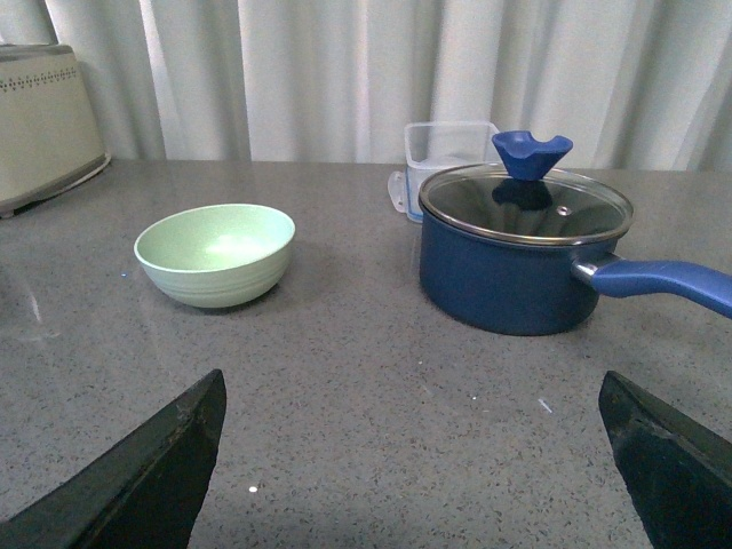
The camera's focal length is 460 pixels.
1. Suppose the green bowl seen at (209,256) gets nudged to the left in the picture; would it end up more centred?
a: yes
b: no
b
2. If a marble started at the long handle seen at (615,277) and rolled straight toward the left edge of the photo, would it cross the photo's centre line?
a: yes
b: no
a
3. If a conveyor moved the long handle sideways until it reached the gripper, would it carry the long handle right or left in the camera image?
a: left
b: right
a
4. To tow the green bowl seen at (209,256) closer to the centre of the photo, which side of it should the rope be tied to, left or right?
a: left
b: right
b
